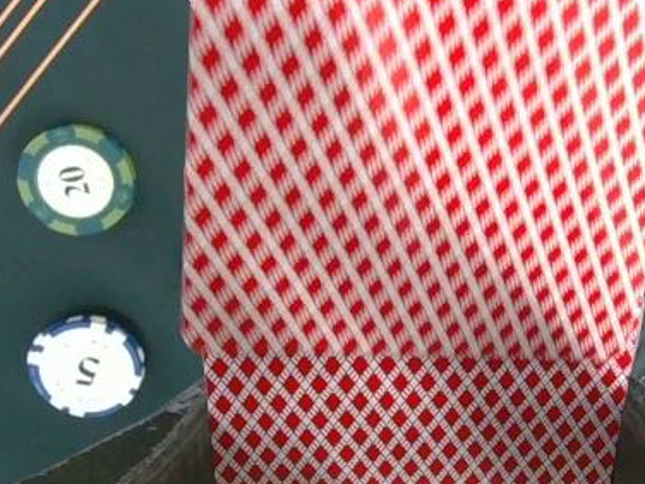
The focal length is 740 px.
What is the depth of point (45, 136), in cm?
26.5
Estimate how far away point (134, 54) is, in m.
0.267
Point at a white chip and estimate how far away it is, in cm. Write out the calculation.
Pixel: (86, 354)
Edge pixels: (28, 365), (143, 365)
Apparent size = 143 - 28 = 115 px
Real size ≈ 4.3 cm
Distance from the camera = focal length × real size / apparent size = 740 × 4.3 / 115 = 27.7 cm
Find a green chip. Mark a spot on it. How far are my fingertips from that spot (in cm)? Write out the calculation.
Where the fingertips would meet: at (423, 370), depth ≈ 14.9 cm
Green chip: at (76, 165), depth ≈ 26.8 cm
Ahead = object depth - fingertip depth = 26.8 - 14.9 = 11.9 cm
Right of the fingertips ≈ -12.7 cm
Down from the fingertips ≈ -6.0 cm
Distance = √(ahead² + right² + down²) = √(11.9² + (-12.7)² + (-6.0)²) = 18.4 cm
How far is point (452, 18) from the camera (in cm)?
8.3
